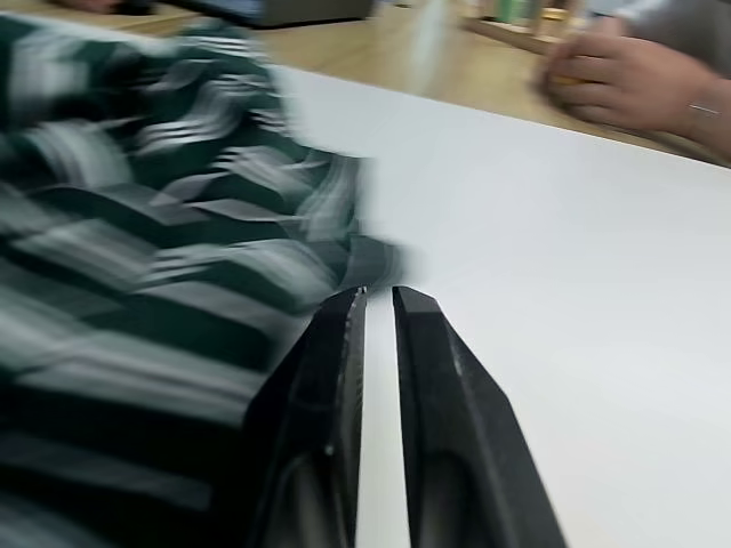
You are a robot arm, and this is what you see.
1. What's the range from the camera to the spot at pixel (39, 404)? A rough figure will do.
About 10 centimeters
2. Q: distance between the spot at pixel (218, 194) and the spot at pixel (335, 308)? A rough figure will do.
About 11 centimeters
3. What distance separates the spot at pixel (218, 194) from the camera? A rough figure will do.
About 16 centimeters
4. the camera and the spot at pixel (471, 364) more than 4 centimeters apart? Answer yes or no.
Yes
